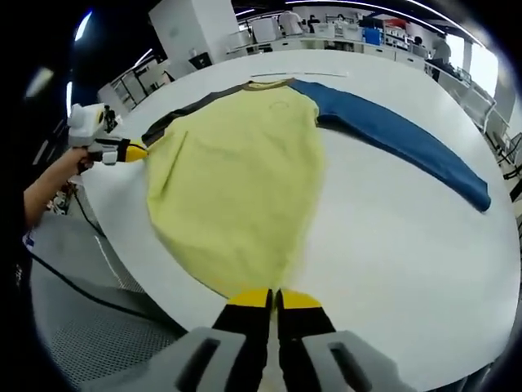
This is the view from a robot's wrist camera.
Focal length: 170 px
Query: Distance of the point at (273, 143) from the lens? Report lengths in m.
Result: 0.209 m
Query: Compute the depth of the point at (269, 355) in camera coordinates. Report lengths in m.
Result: 0.092 m
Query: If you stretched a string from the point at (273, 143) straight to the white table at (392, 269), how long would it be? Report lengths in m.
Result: 0.193 m
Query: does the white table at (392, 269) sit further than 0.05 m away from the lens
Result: yes
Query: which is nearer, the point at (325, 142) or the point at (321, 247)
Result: the point at (321, 247)
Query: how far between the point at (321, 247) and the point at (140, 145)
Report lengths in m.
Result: 0.363 m
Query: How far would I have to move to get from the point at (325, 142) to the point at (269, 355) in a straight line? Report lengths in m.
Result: 0.228 m
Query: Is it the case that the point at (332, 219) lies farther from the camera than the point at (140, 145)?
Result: no
